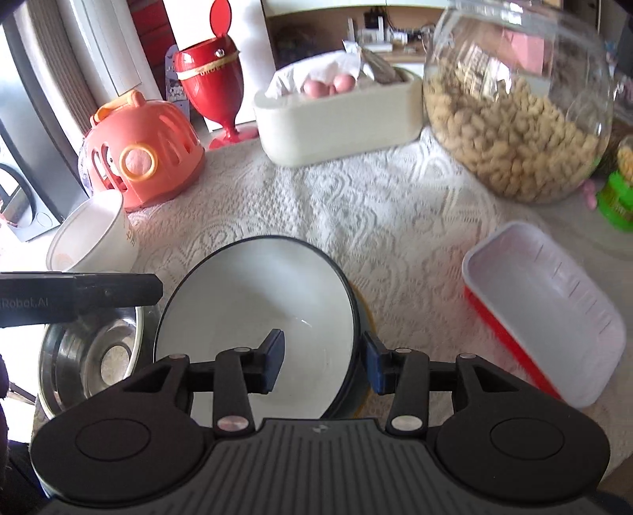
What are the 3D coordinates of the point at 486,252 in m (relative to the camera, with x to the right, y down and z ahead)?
(0.155, -0.012, 0.244)

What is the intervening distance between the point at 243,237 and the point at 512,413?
0.325 m

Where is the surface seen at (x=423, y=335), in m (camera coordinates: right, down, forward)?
(0.090, 0.060, 0.241)

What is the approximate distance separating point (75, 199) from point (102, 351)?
1.502 metres

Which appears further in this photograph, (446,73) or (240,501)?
(446,73)

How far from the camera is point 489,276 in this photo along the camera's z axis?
256 millimetres

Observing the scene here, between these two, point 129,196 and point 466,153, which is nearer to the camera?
point 466,153

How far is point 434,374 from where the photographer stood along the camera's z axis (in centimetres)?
8.4

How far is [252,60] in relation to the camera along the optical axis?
3.824ft

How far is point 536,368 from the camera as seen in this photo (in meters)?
0.172

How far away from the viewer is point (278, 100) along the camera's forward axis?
0.341 meters

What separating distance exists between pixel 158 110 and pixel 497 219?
470 millimetres

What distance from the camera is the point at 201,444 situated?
0.155ft

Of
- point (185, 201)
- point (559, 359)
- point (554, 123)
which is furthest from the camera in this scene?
point (185, 201)

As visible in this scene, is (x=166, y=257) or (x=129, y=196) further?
(x=129, y=196)

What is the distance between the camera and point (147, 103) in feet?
1.100

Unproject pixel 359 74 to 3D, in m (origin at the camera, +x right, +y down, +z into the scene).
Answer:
(0.051, -0.250, 0.324)

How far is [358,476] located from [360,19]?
191.8 centimetres

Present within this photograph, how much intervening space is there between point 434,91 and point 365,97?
9.1cm

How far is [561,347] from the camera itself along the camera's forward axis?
199 mm

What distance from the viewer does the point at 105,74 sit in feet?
2.981

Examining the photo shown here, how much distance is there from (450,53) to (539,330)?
335 mm

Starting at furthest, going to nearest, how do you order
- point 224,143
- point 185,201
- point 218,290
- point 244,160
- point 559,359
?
point 224,143 → point 244,160 → point 185,201 → point 559,359 → point 218,290
